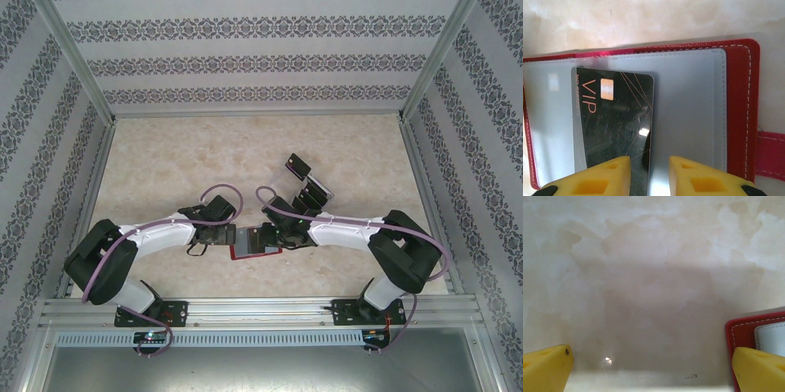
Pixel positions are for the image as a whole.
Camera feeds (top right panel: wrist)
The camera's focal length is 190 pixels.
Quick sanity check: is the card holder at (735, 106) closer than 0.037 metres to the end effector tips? no
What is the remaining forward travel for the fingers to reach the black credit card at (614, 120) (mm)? 20 millimetres
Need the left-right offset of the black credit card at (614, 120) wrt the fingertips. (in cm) left by 2.0 centimetres
